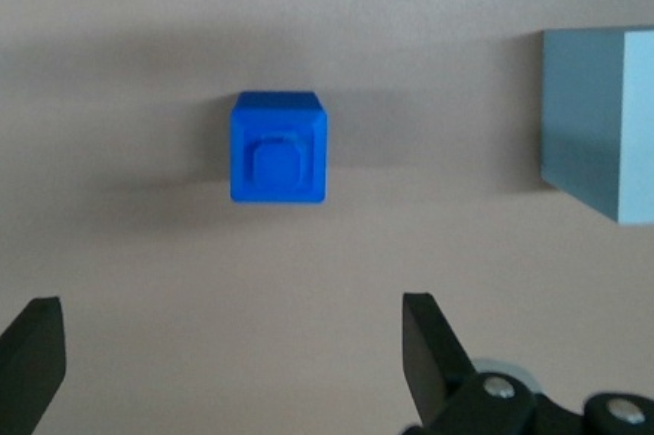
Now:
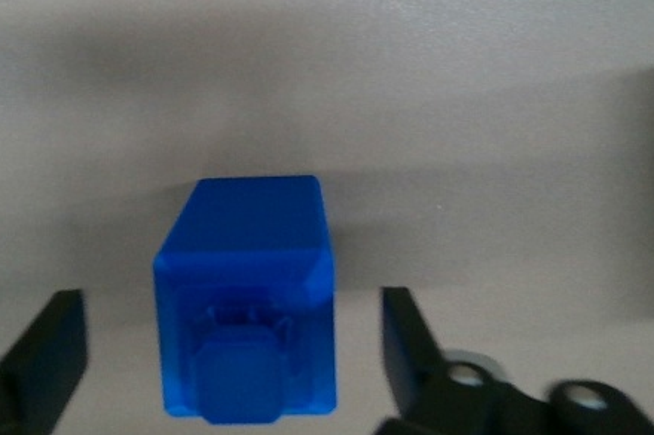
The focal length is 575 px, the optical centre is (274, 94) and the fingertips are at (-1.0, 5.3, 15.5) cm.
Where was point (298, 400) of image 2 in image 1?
[305, 187]
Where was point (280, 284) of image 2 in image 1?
[299, 124]
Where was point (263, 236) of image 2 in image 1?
[288, 106]
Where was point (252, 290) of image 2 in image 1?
[284, 127]
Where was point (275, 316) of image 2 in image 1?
[296, 140]
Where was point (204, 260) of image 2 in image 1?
[259, 112]
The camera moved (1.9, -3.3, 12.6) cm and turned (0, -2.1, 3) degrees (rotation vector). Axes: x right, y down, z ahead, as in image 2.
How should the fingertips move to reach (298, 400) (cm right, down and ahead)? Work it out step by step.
Match in image 1: (305, 187)
Lens distortion: small
Corrected for the turn = (305, 187) rotated by (0, 2.1, -3) degrees = (331, 185)
Parallax in y = 185 - 400 = -215 px
Pixels from centre = 185 - 94 = 91 px
Depth = (focal length * move down - pixels from centre * move ahead) / parallax = (575 * (-3.3) - 91 * 12.6) / (-215) = (-1897.5 - 1146.6) / (-215) = -3044.1 / (-215) = 14.2 cm
Right of the camera = (x - centre x) * depth / focal length = (298 - 274) * 14.2 / 575 = 0.6 cm
Down from the camera = (y - centre y) * depth / focal length = (400 - 94) * 14.2 / 575 = 7.6 cm
From the fingertips = (right, down, depth) - fingertips = (0.6, 7.6, 14.2) - (-1.0, 5.3, 15.5) = (1.6, 2.3, -1.3) cm
Between the fingers? no
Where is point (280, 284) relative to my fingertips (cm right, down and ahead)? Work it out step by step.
Match in image 1: (299, 124)
Lens distortion: small
Corrected for the turn = (299, 124) rotated by (0, 2.1, -3) degrees = (322, 122)
Parallax in y = 122 - 284 = -162 px
Pixels from centre = 122 - 94 = 28 px
Depth = (focal length * move down - pixels from centre * move ahead) / parallax = (575 * (-3.3) - 28 * 12.6) / (-162) = (-1897.5 - 352.8) / (-162) = -2250.3 / (-162) = 13.9 cm
Right of the camera = (x - centre x) * depth / focal length = (280 - 274) * 13.9 / 575 = 0.1 cm
Down from the camera = (y - centre y) * depth / focal length = (284 - 94) * 13.9 / 575 = 4.6 cm
From the fingertips = (right, down, depth) - fingertips = (0.1, 4.6, 13.9) - (-1.0, 5.3, 15.5) = (1.1, -0.7, -1.6) cm
Between the fingers? yes
